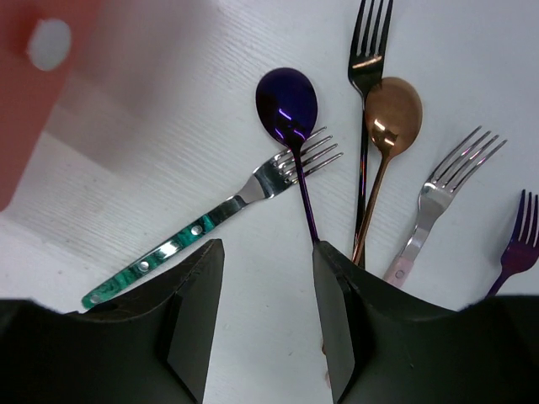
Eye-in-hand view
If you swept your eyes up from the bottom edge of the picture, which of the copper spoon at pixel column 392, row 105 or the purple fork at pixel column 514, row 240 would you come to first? The purple fork.
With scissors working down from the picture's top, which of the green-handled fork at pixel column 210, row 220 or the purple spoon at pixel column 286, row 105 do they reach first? The purple spoon.
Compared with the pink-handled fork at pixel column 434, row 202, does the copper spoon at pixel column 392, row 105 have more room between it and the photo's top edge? No.
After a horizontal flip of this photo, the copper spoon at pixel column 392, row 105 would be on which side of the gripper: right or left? Left.
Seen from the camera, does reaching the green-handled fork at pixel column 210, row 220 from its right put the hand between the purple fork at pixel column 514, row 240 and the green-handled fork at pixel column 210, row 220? Yes.
